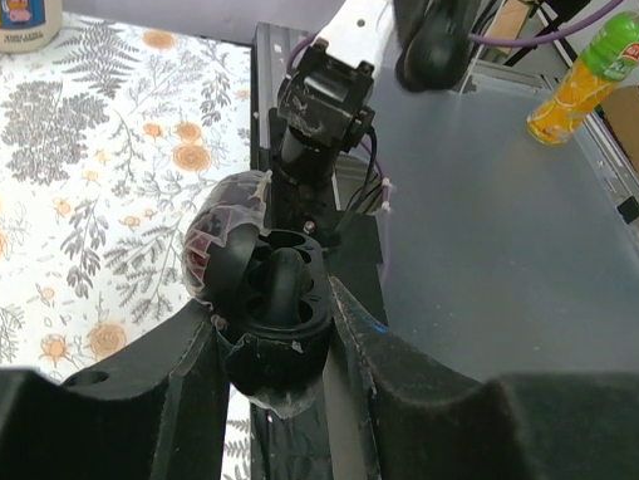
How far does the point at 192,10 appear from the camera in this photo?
670 millimetres

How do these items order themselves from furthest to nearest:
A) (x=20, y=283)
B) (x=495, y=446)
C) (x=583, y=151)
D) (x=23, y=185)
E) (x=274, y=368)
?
(x=583, y=151) → (x=23, y=185) → (x=20, y=283) → (x=274, y=368) → (x=495, y=446)

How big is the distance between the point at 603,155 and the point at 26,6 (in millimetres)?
808

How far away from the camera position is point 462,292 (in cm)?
52.6

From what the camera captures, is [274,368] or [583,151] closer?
[274,368]

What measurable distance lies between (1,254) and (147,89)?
263 millimetres

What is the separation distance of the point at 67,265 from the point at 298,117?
0.791 ft

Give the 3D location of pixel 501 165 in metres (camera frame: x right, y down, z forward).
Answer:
(0.246, -0.102, 0.683)

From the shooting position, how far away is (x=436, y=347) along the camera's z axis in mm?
474

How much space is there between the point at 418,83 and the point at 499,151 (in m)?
0.622

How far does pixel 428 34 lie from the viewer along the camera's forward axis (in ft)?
0.417

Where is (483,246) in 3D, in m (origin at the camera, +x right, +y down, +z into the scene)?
(0.186, 0.008, 0.576)

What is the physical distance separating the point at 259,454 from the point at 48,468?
369mm

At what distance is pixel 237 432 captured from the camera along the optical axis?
0.079m

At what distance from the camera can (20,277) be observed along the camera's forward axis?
0.384 m

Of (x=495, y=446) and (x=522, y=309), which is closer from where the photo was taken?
(x=495, y=446)

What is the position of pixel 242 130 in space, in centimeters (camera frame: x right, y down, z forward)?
(-9.0, -12.9, 57.1)

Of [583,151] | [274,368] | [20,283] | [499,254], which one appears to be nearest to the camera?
[274,368]

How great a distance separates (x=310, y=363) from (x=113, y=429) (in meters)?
0.053

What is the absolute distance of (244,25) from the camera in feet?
2.302

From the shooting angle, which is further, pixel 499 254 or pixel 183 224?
pixel 499 254

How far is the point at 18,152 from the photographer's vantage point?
45.4 cm

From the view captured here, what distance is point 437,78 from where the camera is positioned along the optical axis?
128 mm
